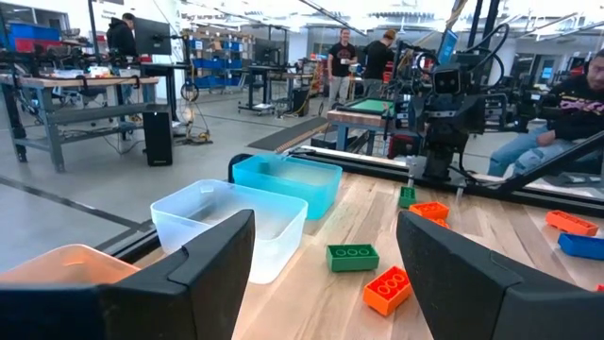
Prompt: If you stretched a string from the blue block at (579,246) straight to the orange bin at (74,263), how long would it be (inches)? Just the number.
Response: 26.4

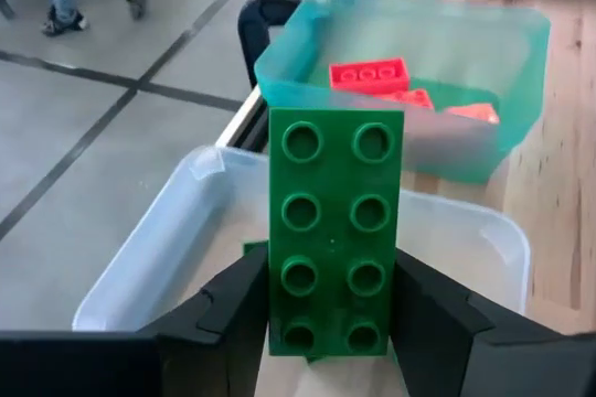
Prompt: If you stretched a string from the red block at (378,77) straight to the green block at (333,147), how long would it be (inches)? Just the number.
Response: 9.6

